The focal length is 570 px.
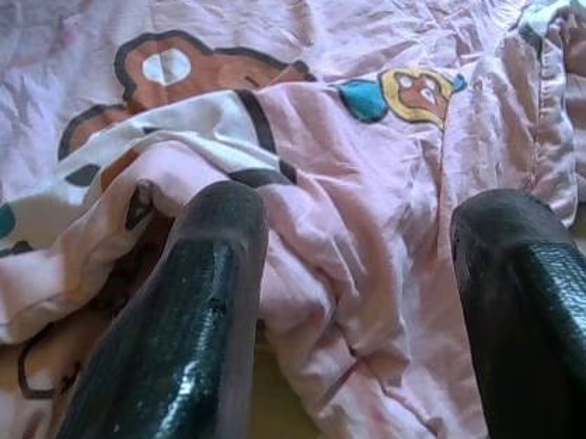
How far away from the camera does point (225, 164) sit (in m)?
0.303

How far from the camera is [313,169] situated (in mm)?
362

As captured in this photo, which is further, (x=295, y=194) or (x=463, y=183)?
(x=463, y=183)

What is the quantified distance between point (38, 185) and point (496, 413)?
1.028 feet

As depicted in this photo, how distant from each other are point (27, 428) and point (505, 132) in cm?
33.7

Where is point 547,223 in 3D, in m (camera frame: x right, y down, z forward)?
(0.038, 0.001, 0.084)

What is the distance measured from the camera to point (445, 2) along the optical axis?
1.862ft

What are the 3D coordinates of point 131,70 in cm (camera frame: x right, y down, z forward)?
(-13.6, -12.6, 47.8)

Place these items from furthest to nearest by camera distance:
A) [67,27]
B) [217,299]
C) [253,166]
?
[67,27] > [253,166] > [217,299]

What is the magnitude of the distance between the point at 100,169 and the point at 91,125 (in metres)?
0.135

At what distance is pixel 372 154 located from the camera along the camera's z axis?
1.240ft

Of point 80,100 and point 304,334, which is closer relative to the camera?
point 304,334

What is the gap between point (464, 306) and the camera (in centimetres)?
10.1

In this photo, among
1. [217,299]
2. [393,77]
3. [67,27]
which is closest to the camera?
[217,299]

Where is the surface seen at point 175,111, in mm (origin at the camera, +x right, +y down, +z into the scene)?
(-78, -73, 379)

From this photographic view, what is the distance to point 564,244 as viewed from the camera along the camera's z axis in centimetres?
7.6

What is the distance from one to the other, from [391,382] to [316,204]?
0.113 meters

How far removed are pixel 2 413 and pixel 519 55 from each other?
0.392 meters

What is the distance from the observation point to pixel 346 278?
322mm

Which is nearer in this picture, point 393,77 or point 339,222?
point 339,222

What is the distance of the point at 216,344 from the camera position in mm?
63

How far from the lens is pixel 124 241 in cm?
27.5

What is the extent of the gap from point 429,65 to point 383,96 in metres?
0.103
